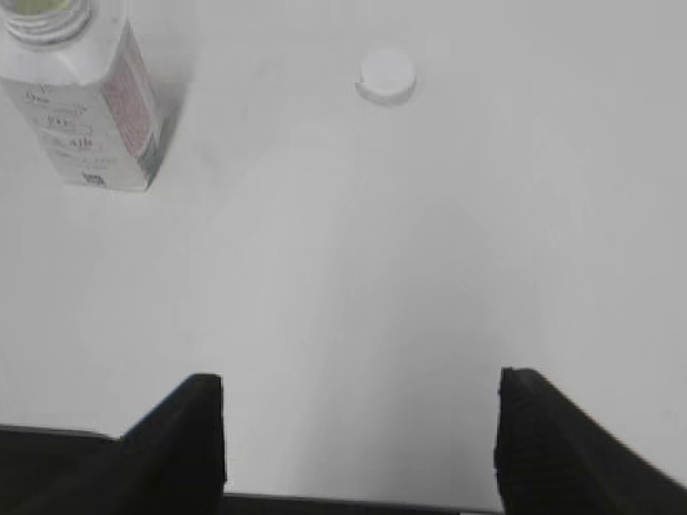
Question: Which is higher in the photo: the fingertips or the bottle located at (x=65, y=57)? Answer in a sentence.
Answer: In the photo, the bottle located at (x=65, y=57) appears higher than the fingertips.

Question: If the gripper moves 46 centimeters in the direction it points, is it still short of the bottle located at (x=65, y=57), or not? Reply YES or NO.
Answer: NO.

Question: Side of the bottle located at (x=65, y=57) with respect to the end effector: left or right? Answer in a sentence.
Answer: Compared with the jaws, the bottle located at (x=65, y=57) is off to the left.

